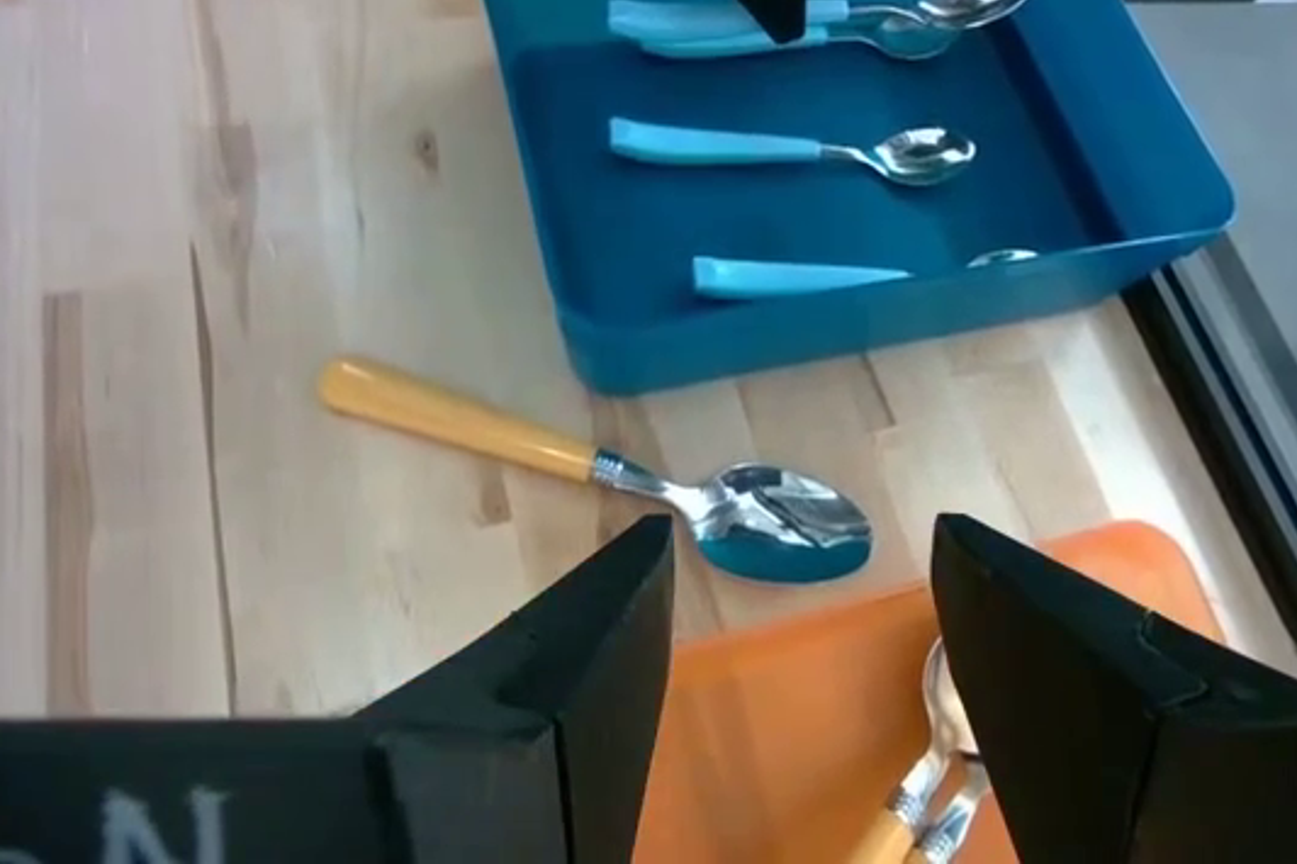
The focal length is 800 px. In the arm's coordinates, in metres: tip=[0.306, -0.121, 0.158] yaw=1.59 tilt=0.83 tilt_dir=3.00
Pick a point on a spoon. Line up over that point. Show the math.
Spoon: at (782, 531)
Where the gripper would land: (694, 695)
Error right in the image ~ 0.025 m
Error up in the image ~ 0.049 m
Image right, in the arm's axes = (cos(yaw), sin(yaw)) = (cos(1.59), sin(1.59)) = (-0.019, 1.000)
Image up, in the arm's axes = (-sin(yaw), cos(yaw)) = (-1.000, -0.019)
Move = error right * image right + error up * image up = 0.025 * (-0.019, 1.000) + 0.049 * (-1.000, -0.019) = (-0.049, 0.024) m
Target = tip + move = (0.306, -0.121) + (-0.049, 0.024) = (0.257, -0.097) m
Distance to move = sqrt((-0.049)**2 + 0.024**2) = 0.055 m
Lined up to begin with (within 0.02 m)? 0.055 >= 0.02, so no
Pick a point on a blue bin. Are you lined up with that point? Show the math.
Blue bin: at (1096, 183)
Where the gripper would land: (694, 695)
Error right in the image ~ 0.169 m
Error up in the image ~ 0.216 m
Image right, in the arm's axes = (cos(yaw), sin(yaw)) = (cos(1.59), sin(1.59)) = (-0.019, 1.000)
Image up, in the arm's axes = (-sin(yaw), cos(yaw)) = (-1.000, -0.019)
Move = error right * image right + error up * image up = 0.169 * (-0.019, 1.000) + 0.216 * (-1.000, -0.019) = (-0.219, 0.165) m
Target = tip + move = (0.306, -0.121) + (-0.219, 0.165) = (0.087, 0.044) m
Distance to move = sqrt((-0.219)**2 + 0.165**2) = 0.274 m
Lined up (within 0.02 m)? 0.274 >= 0.02, so no
